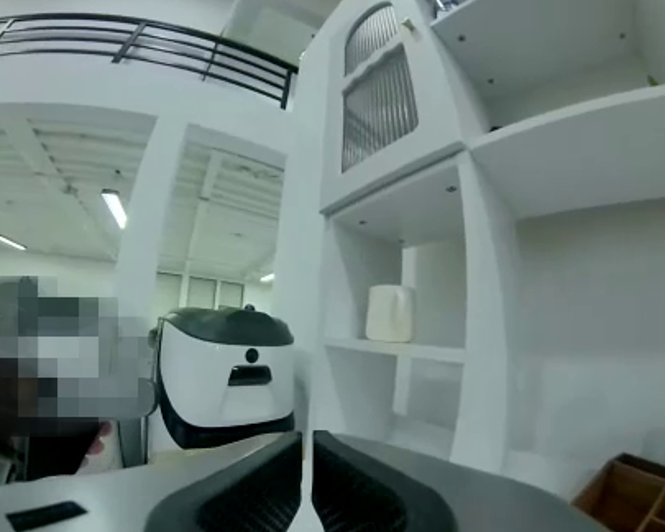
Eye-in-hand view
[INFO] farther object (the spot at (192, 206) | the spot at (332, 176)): the spot at (192, 206)
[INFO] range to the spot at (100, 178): 2.1 meters
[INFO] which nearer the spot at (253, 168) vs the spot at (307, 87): the spot at (307, 87)
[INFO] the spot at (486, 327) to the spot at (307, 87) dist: 2.2 meters
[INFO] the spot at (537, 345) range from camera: 0.4 meters
